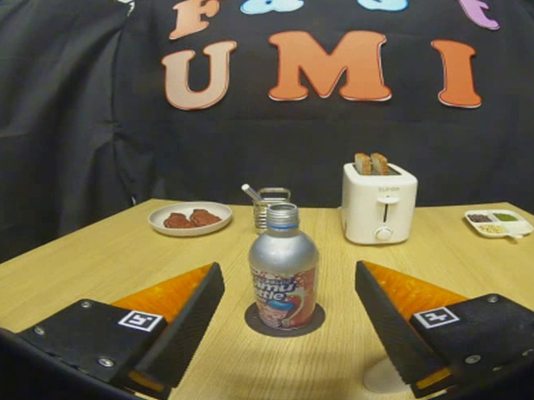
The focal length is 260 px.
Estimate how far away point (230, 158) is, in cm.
90.6
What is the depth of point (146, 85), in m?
0.927
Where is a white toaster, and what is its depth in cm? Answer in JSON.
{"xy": [378, 203], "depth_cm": 44.9}
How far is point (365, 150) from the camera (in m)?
0.781
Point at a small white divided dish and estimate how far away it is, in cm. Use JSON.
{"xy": [499, 222], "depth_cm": 46.9}
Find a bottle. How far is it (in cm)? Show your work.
Position in the image: (283, 267)
Edges: (248, 262), (318, 265)
Size in pixels = √((318 - 248)² + (265 - 262)²) = 70 px
Actual size ≈ 6.7 cm
Distance = focal length × actual size / size in pixels = 260 × 6.7 / 70 = 24.9 cm
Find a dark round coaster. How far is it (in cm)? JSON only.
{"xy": [285, 331], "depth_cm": 26.3}
